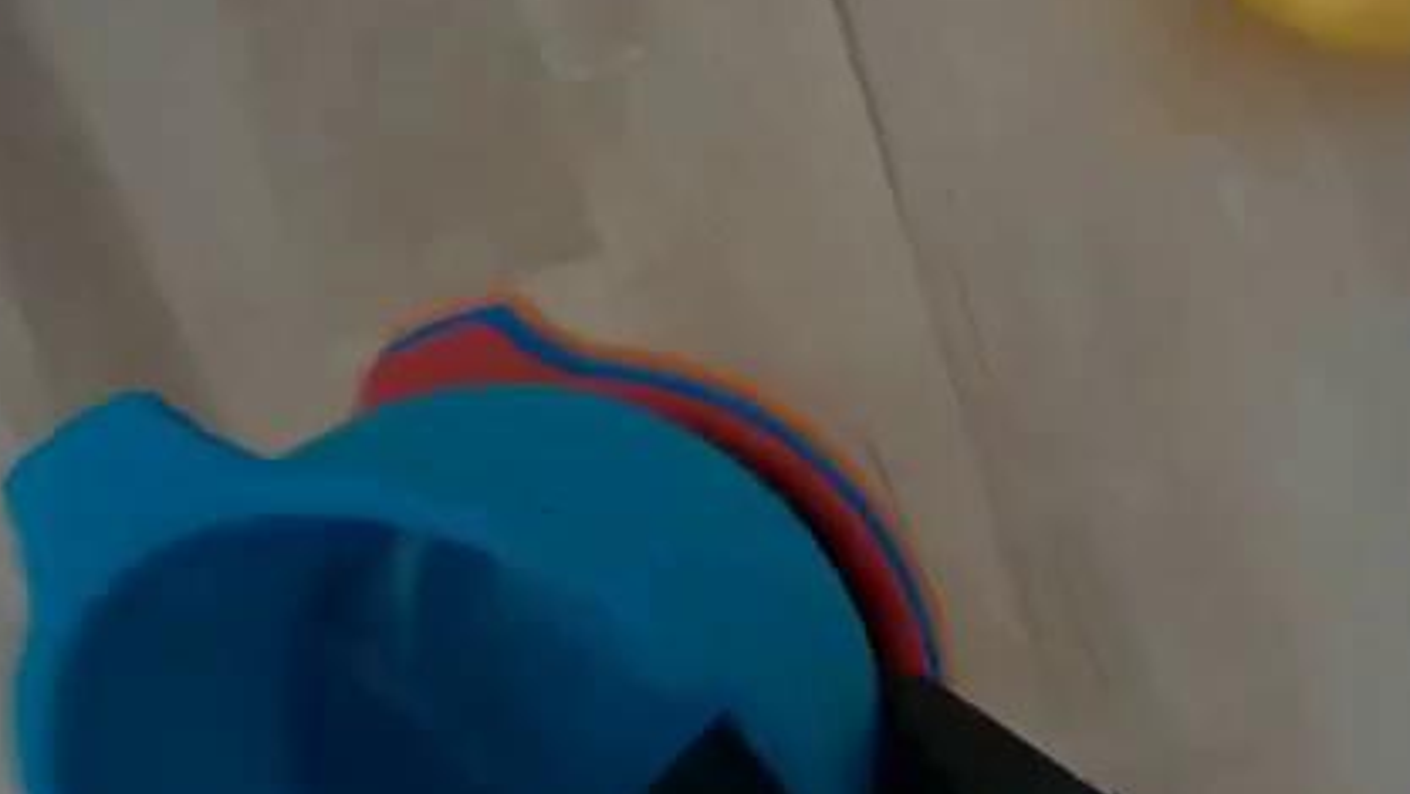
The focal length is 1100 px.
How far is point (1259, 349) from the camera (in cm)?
17.0
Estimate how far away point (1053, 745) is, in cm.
17.4
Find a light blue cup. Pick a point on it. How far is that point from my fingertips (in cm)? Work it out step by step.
Where the fingertips would meet: pixel (866, 728), depth ≈ 11.0 cm
Light blue cup: pixel (393, 640), depth ≈ 11.9 cm
Forward = object depth − fingertip depth = 11.9 − 11.0 = 0.9 cm
Right of the fingertips ≈ -5.1 cm
Down from the fingertips ≈ -0.8 cm
Straight-line distance = √(forward² + right² + down²) = √(0.9² + (-5.1)² + (-0.8)²) = 5.2 cm
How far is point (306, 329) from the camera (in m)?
0.170
